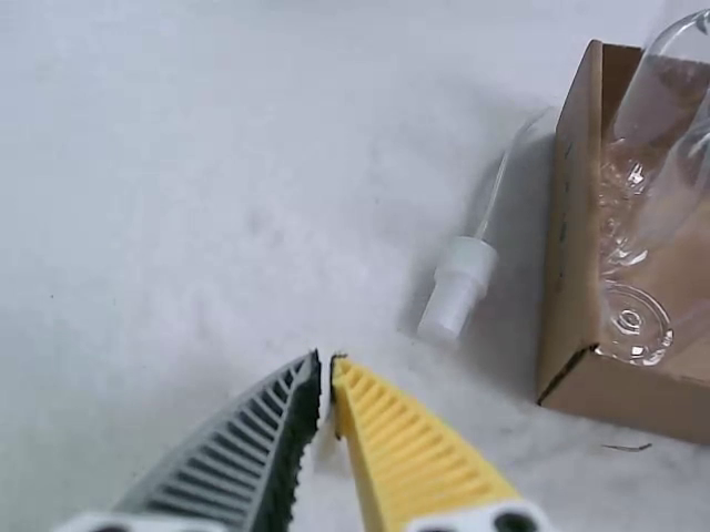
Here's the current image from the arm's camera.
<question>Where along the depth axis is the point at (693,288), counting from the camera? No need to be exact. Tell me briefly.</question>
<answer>It's roughly 7 inches from the lens.</answer>
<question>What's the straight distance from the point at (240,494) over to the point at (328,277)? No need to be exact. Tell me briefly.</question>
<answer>I get 5 inches.</answer>
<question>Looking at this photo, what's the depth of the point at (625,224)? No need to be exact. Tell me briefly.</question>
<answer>Its depth is about 8 inches.</answer>
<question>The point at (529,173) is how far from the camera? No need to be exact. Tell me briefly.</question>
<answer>The depth is 9 inches.</answer>
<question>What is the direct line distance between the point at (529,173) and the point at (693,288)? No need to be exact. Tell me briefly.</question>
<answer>Estimated: 3 inches.</answer>
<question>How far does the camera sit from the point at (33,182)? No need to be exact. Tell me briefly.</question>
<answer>About 10 inches from the camera.</answer>
